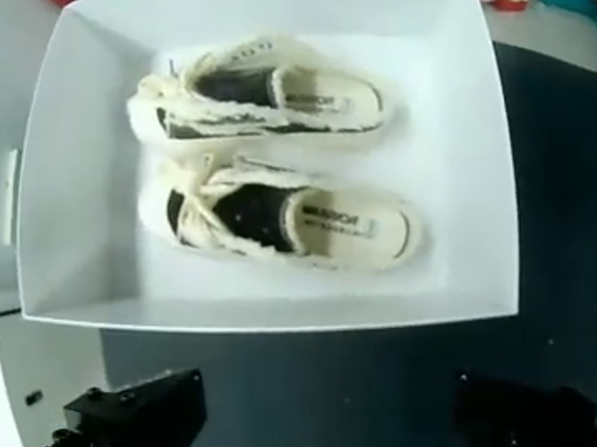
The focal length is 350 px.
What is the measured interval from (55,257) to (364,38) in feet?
1.267

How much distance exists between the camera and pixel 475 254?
0.850 ft

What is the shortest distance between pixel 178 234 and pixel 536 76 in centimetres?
44.8

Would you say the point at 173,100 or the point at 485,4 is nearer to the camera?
the point at 173,100

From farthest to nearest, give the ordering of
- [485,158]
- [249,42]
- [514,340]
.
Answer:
1. [514,340]
2. [249,42]
3. [485,158]

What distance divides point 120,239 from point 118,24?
9.20 inches

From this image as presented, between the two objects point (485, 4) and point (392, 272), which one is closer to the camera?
point (392, 272)

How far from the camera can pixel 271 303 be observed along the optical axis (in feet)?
1.015

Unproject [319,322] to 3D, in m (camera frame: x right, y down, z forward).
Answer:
(0.012, 0.061, 0.211)

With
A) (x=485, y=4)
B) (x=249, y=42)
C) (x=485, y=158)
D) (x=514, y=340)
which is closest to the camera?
(x=485, y=158)

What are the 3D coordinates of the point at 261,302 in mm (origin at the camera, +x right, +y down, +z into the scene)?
(-35, 73, 322)

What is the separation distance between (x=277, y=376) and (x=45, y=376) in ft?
2.518

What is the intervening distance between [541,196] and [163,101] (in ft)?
1.337

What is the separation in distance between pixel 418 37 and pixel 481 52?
5.78 inches

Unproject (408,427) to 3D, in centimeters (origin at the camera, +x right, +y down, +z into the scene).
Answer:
(11.7, 22.1, 31.9)

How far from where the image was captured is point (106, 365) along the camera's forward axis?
0.351m

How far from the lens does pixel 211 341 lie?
342 millimetres

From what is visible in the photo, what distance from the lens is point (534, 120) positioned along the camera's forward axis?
13.21 inches

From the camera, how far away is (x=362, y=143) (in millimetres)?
337

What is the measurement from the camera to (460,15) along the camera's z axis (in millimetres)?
245

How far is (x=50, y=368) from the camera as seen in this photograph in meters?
0.683

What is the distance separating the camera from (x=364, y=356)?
33.0cm
